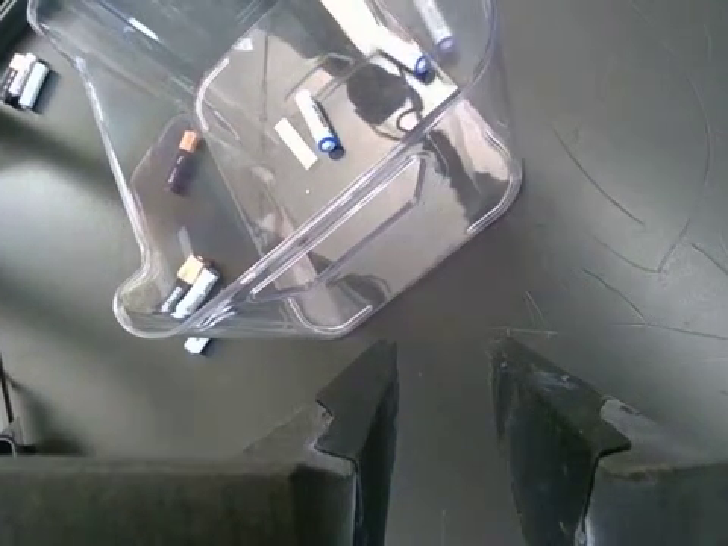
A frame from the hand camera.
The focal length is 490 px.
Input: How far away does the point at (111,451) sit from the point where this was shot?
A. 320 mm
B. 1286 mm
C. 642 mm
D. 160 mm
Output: A.
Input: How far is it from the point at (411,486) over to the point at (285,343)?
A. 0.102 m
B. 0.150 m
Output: A.
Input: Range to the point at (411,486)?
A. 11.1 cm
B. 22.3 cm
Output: B.
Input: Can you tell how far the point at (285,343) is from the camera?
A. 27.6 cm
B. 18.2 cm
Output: A.
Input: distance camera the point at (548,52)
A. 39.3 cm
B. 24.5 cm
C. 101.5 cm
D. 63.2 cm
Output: B.
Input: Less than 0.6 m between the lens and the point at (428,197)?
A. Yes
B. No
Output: A.
